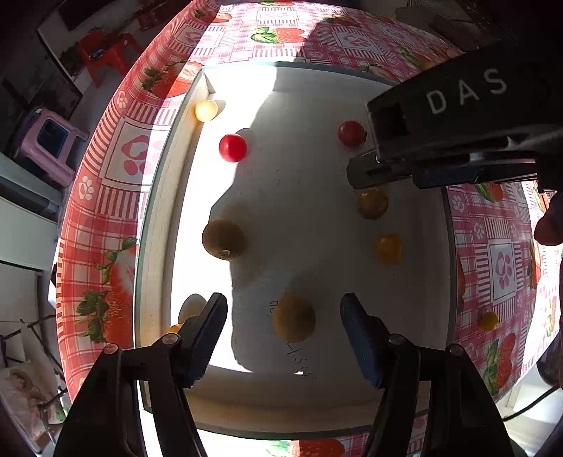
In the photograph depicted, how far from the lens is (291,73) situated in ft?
0.532

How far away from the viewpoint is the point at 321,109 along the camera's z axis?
0.580ft

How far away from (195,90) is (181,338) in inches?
7.61

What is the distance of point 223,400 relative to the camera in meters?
0.121

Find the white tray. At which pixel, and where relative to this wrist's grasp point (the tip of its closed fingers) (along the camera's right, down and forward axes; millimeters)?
(158, 246), offset (-86, -30, 3)

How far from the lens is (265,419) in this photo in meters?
0.109

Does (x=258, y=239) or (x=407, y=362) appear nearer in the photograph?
(x=407, y=362)

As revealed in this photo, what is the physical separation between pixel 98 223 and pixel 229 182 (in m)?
0.113

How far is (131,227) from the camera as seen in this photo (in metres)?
0.144

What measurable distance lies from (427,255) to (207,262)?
0.168m

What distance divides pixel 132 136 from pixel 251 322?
193 mm

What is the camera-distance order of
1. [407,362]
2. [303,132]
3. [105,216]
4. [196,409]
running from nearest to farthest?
[407,362] < [196,409] < [105,216] < [303,132]

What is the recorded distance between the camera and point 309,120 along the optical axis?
0.173 m

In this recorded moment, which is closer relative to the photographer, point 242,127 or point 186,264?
point 186,264

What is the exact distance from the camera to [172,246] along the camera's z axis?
0.476 feet

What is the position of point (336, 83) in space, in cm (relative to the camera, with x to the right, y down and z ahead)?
(5.2, -15.4, 16.8)

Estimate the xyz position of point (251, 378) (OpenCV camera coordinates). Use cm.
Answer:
(-2.2, 9.5, 12.7)

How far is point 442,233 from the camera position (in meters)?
0.130
